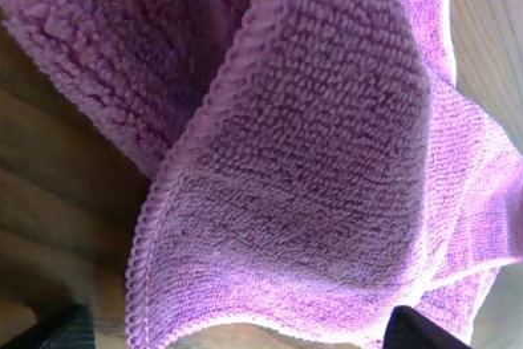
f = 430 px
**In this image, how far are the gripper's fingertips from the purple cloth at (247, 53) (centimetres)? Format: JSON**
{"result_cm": 5.9}

